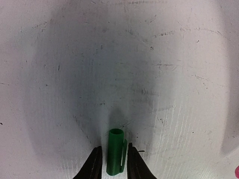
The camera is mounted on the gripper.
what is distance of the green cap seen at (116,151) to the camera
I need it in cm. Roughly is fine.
9cm or so.
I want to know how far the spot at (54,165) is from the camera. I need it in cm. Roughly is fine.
Around 10cm.
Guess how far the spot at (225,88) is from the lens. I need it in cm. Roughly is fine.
Looks like 10cm.
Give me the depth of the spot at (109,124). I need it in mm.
Around 96mm.
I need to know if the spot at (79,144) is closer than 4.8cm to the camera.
No.
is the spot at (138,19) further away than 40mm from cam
Yes.
